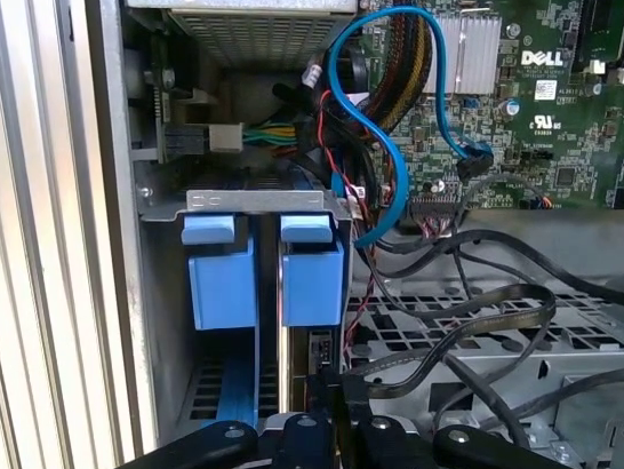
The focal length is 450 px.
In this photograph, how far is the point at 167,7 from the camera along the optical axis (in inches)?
4.79

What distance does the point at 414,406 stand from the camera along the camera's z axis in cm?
23.6

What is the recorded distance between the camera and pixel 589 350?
0.24m

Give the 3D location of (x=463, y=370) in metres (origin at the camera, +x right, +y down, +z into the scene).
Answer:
(0.074, 0.067, 0.221)

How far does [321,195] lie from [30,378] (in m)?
0.30

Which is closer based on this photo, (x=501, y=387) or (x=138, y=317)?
(x=138, y=317)

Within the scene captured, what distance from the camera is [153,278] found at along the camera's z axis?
155 millimetres

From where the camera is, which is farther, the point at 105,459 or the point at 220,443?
the point at 105,459

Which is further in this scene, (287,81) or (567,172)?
(567,172)

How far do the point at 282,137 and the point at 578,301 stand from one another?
23.1cm

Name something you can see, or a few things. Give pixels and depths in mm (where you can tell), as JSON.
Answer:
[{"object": "blue cable", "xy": [389, 144]}, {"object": "connector", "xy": [326, 381], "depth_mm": 157}, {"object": "disk", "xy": [312, 283], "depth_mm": 153}]

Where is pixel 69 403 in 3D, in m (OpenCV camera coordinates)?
(-0.183, 0.127, 0.327)

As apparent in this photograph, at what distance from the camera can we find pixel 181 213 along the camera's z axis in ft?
0.48

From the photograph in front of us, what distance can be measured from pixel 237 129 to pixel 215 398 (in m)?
0.13

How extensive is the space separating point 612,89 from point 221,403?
29.6 centimetres

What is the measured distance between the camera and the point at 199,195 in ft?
0.47

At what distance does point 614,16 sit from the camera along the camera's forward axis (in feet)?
0.83

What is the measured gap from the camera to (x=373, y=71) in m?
0.26
